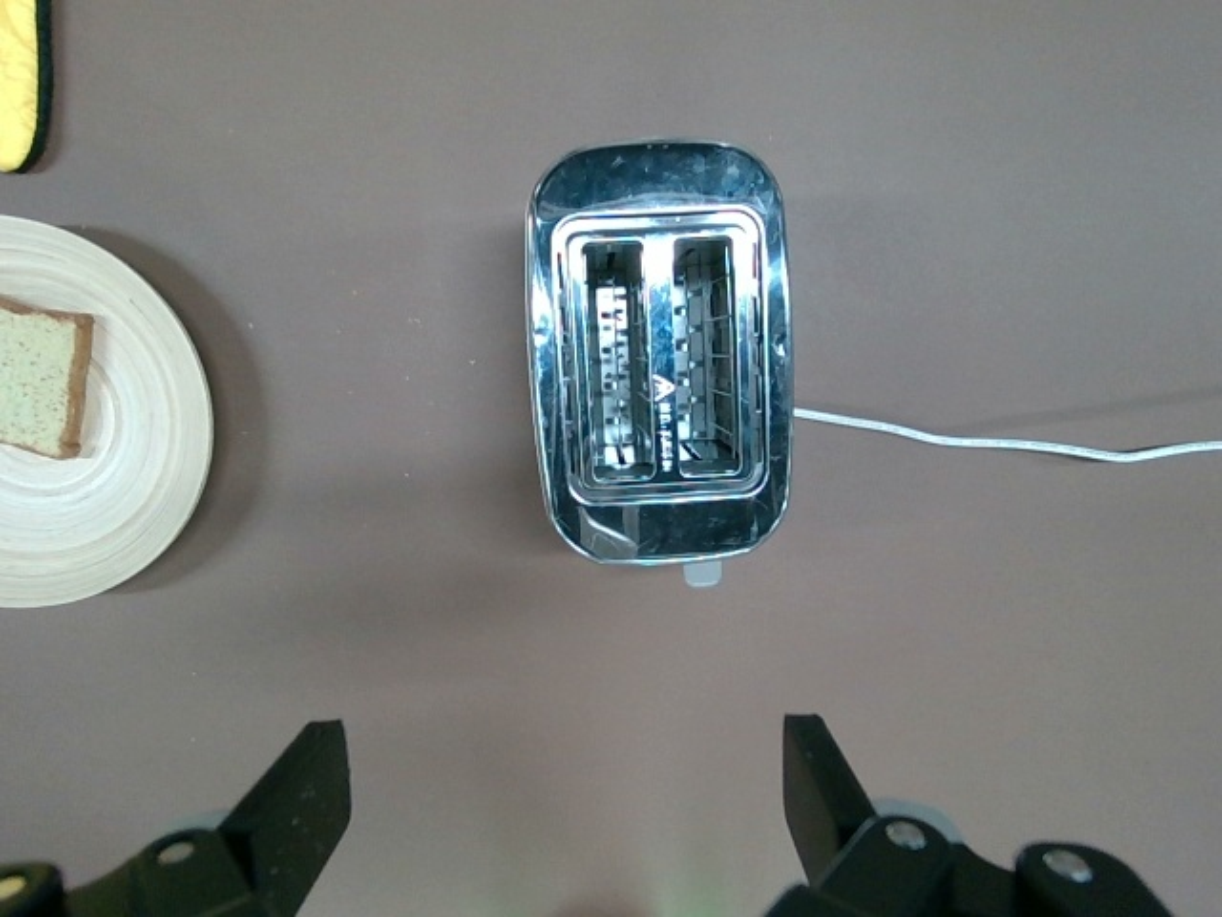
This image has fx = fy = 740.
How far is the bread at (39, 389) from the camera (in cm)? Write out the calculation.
Physical size ≈ 11.6 cm
Edge pixels: (34, 452), (47, 309)
Apparent size = sqrt((47 - 34)^2 + (452 - 309)^2) = 144 px
Distance from the camera = focal length * physical size / apparent size = 740 * 11.6 / 144 = 59.6 cm
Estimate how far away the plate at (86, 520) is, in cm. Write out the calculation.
Physical size ≈ 27.3 cm
Edge pixels: (105, 251), (105, 589)
Apparent size = 589 - 251 = 338 px
Distance from the camera = focal length * physical size / apparent size = 740 * 27.3 / 338 = 59.8 cm
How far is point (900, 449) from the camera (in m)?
0.63
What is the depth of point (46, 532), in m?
0.60
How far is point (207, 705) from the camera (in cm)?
64.6
